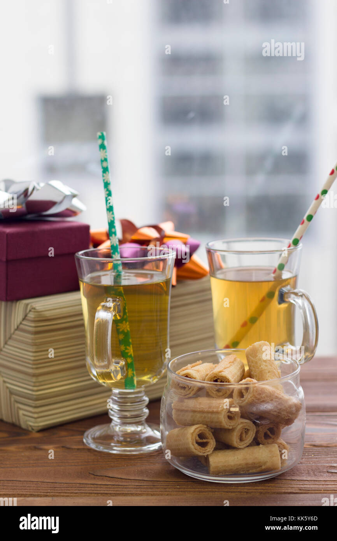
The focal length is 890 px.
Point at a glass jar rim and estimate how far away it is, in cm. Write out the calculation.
Position in the image: (230, 384)
Edge pixels: (167, 367), (298, 373)
Apparent size = √((298 - 167)² + (373 - 367)²) = 131 px
True size ≈ 9.0 cm
Depth = focal length × true size / apparent size = 890 × 9.0 / 131 = 61.1 cm
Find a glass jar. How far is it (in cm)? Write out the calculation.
Position in the image: (232, 422)
Edge pixels: (160, 416), (304, 427)
Apparent size = √((304 - 160)² + (427 - 416)²) = 144 px
True size ≈ 9.7 cm
Depth = focal length × true size / apparent size = 890 × 9.7 / 144 = 60.0 cm
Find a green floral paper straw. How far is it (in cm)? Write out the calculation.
Position in the image: (116, 266)
Edge pixels: (99, 131), (132, 387)
Apparent size = √((132 - 99)² + (387 - 131)²) = 258 px
True size ≈ 19.2 cm
Depth = focal length × true size / apparent size = 890 × 19.2 / 258 = 66.2 cm
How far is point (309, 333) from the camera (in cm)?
65.9
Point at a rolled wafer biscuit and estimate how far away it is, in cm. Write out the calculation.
Position in the image: (244, 460)
Edge pixels: (207, 463), (279, 456)
Apparent size = √((279 - 207)² + (463 - 456)²) = 72 px
True size ≈ 4.8 cm
Depth = focal length × true size / apparent size = 890 × 4.8 / 72 = 59.3 cm
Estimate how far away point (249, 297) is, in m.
0.71
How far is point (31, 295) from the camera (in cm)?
71.7
